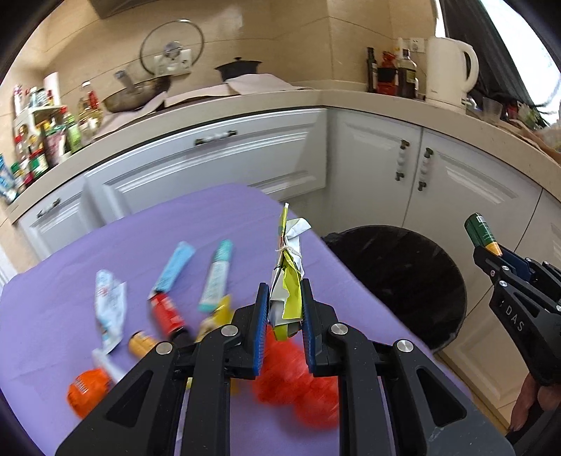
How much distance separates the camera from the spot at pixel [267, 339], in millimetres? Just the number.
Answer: 132
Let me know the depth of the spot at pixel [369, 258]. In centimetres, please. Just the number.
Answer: 42.6
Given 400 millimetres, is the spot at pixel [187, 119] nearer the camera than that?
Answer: no
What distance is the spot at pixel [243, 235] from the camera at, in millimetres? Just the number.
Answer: 281
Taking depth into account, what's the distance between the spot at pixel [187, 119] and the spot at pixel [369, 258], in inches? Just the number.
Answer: 22.7
